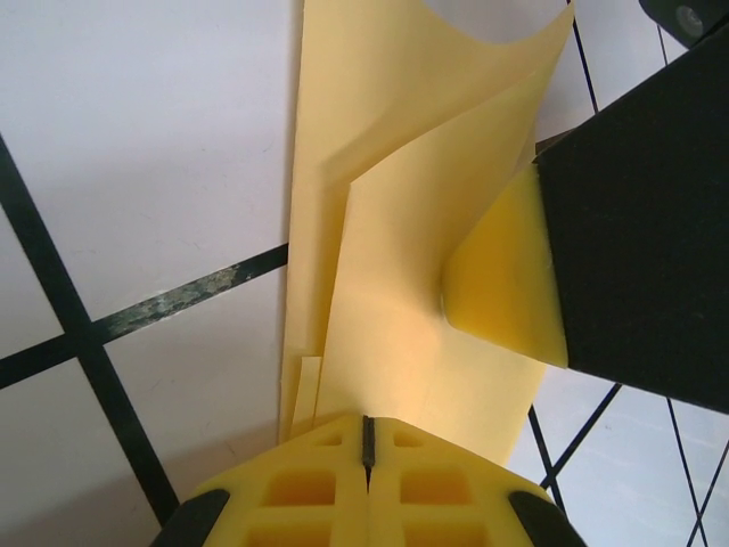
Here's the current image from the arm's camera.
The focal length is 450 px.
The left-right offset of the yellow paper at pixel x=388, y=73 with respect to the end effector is 0.5 centimeters right.
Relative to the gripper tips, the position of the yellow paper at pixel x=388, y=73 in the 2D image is higher.
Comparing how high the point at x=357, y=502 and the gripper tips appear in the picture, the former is lower.
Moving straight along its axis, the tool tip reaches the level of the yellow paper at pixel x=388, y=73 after 5.7 centimeters.
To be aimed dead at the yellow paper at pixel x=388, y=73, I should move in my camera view up.
